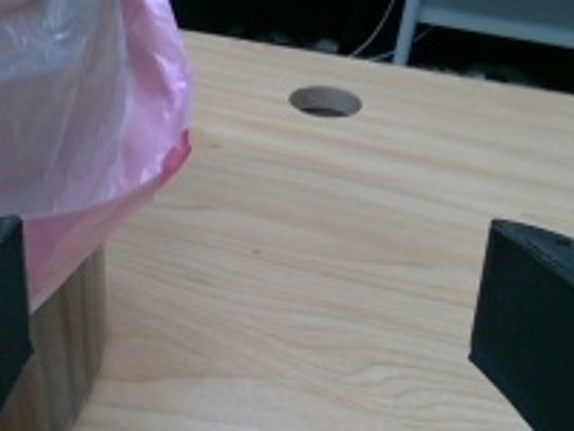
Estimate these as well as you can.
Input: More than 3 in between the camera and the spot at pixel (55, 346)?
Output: yes
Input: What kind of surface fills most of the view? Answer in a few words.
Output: A light wood-grain tabletop
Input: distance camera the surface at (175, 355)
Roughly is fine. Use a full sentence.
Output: The scene depth at the surface at (175, 355) is 10 in.
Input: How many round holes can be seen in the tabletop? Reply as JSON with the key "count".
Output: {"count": 1}
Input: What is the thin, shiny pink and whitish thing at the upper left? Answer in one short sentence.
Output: It looks like a plastic bag or liner.
